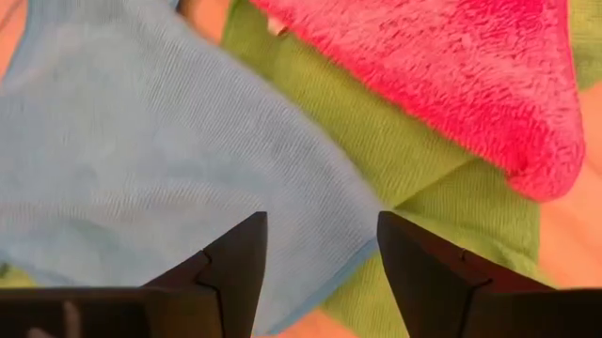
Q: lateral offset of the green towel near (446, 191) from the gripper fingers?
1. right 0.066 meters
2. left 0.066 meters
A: 1
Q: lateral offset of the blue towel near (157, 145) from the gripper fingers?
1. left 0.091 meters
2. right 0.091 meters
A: 1
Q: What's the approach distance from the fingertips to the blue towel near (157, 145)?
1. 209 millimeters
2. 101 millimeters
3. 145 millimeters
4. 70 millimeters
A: 4
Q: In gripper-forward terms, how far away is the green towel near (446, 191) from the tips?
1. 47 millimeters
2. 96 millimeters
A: 1
